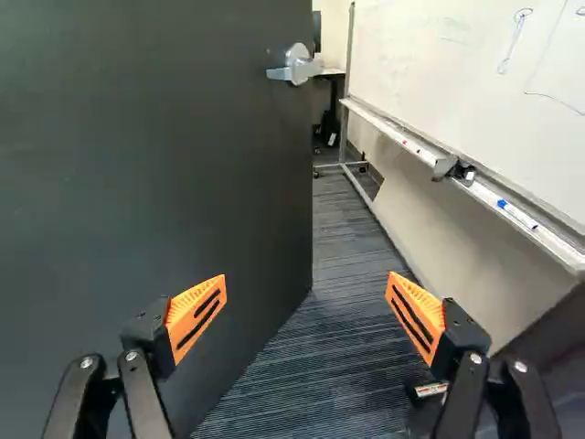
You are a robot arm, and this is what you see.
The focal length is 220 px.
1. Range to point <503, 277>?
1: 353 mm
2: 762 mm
2
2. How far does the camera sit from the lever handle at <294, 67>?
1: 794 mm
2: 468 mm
2
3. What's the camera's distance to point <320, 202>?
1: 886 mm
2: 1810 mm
2
